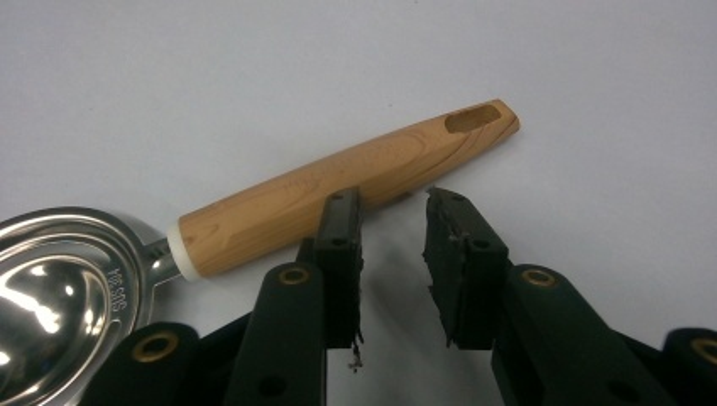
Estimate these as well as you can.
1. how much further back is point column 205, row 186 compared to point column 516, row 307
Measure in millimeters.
73 mm
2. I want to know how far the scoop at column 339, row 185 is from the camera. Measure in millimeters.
114 mm
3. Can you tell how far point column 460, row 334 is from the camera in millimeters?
76 mm
